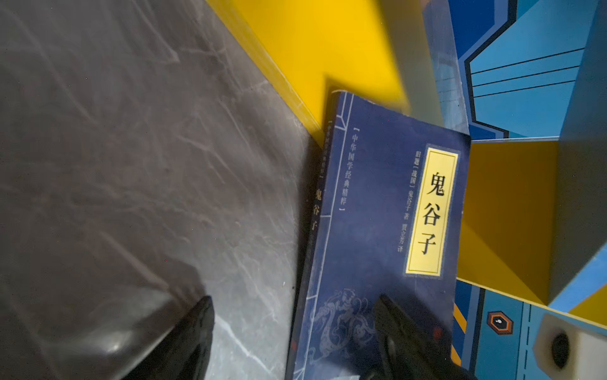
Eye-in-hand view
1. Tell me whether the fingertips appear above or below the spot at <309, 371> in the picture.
above
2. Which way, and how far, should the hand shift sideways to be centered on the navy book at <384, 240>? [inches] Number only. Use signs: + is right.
+2.6
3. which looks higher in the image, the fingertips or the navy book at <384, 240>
the navy book at <384, 240>
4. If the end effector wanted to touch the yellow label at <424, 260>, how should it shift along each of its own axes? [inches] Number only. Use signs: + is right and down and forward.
(+4.1, +1.4, +2.5)
